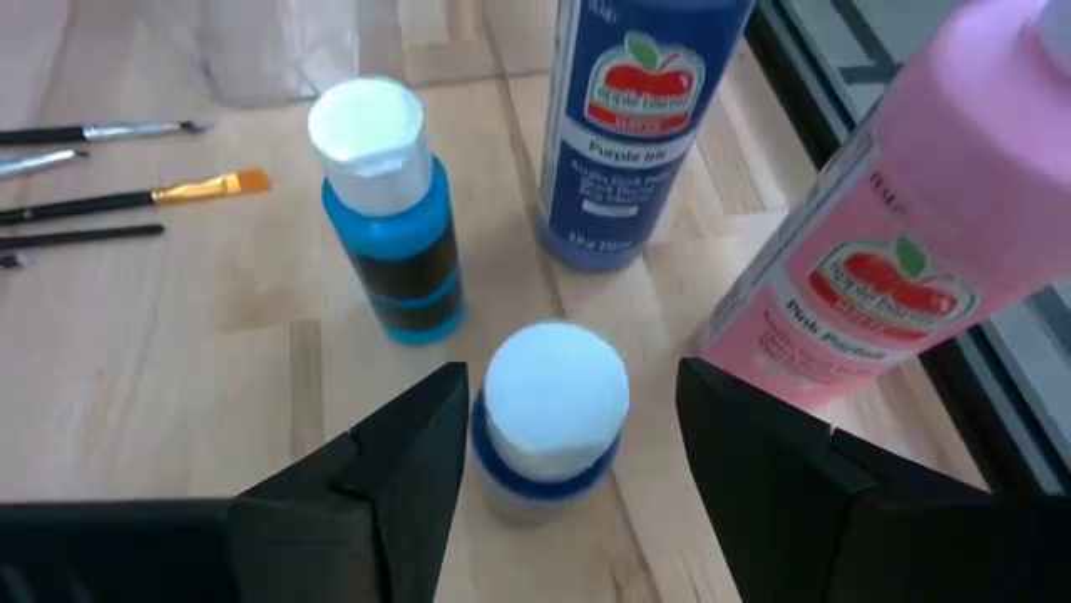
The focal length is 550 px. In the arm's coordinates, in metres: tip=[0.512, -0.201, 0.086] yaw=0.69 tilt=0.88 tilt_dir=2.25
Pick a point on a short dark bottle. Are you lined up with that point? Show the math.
Short dark bottle: pixel (551, 416)
Where the gripper would land if it went straight down: (585, 389)
Offset right in the picture ≈ -0.007 m
Offset up in the picture ≈ -0.008 m
Picture right, in the arm's axes = (cos(yaw), sin(yaw)) = (cos(0.69), sin(0.69)) = (0.771, 0.637)
Picture up, in the arm's axes = (-sin(yaw), cos(yaw)) = (-0.637, 0.771)
Move = offset right · picture right + offset up · picture up = -0.007 · (0.771, 0.637) + (-0.008) · (-0.637, 0.771) = (0.000, -0.011) m
Target = tip + move = (0.512, -0.201) + (0.000, -0.011) = (0.512, -0.212) m
Length of the move = √(0.000² + (-0.011)²) = 0.011 m
Lined up (within 0.02 m)? 0.011 < 0.02, so yes
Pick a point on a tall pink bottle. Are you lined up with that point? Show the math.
Tall pink bottle: pixel (904, 252)
Where the gripper would land if it went straight down: (585, 389)
Offset right in the picture ≈ 0.062 m
Offset up in the picture ≈ 0.022 m
Picture right, in the arm's axes = (cos(yaw), sin(yaw)) = (cos(0.69), sin(0.69)) = (0.771, 0.637)
Picture up, in the arm's axes = (-sin(yaw), cos(yaw)) = (-0.637, 0.771)
Move = offset right · picture right + offset up · picture up = 0.062 · (0.771, 0.637) + 0.022 · (-0.637, 0.771) = (0.034, 0.056) m
Target = tip + move = (0.512, -0.201) + (0.034, 0.056) = (0.546, -0.145) m
Length of the move = √(0.034² + 0.056²) = 0.066 m
Lined up (within 0.02 m)? 0.066 ≥ 0.02, so no
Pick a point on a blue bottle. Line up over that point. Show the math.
Blue bottle: pixel (645, 118)
Where the gripper would land if it went straight down: (585, 389)
Offset right in the picture ≈ 0.019 m
Offset up in the picture ≈ 0.076 m
Picture right, in the arm's axes = (cos(yaw), sin(yaw)) = (cos(0.69), sin(0.69)) = (0.771, 0.637)
Picture up, in the arm's axes = (-sin(yaw), cos(yaw)) = (-0.637, 0.771)
Move = offset right · picture right + offset up · picture up = 0.019 · (0.771, 0.637) + 0.076 · (-0.637, 0.771) = (-0.034, 0.071) m
Target = tip + move = (0.512, -0.201) + (-0.034, 0.071) = (0.478, -0.130) m
Length of the move = √((-0.034)² + 0.071²) = 0.079 m
Lined up before the move (within 0.02 m)? 0.079 ≥ 0.02, so no
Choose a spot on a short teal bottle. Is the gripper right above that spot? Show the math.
Short teal bottle: pixel (389, 220)
Where the gripper would land if it went straight down: (585, 389)
Offset right in the picture ≈ -0.048 m
Offset up in the picture ≈ 0.049 m
Picture right, in the arm's axes = (cos(yaw), sin(yaw)) = (cos(0.69), sin(0.69)) = (0.771, 0.637)
Picture up, in the arm's axes = (-sin(yaw), cos(yaw)) = (-0.637, 0.771)
Move = offset right · picture right + offset up · picture up = -0.048 · (0.771, 0.637) + 0.049 · (-0.637, 0.771) = (-0.068, 0.007) m
Target = tip + move = (0.512, -0.201) + (-0.068, 0.007) = (0.444, -0.194) m
Length of the move = √((-0.068)² + 0.007²) = 0.068 m
Lined up (within 0.02 m)? 0.068 ≥ 0.02, so no
